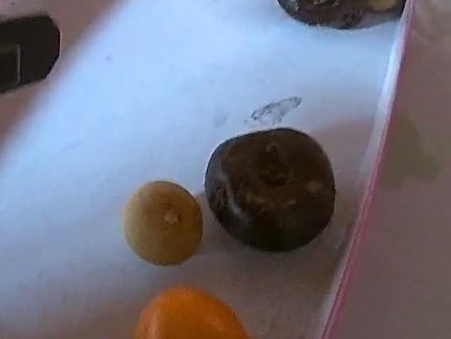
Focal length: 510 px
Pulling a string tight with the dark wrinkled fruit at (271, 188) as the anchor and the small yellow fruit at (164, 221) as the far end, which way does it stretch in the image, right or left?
left
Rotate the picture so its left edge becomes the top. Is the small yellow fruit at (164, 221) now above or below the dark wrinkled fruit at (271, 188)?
above
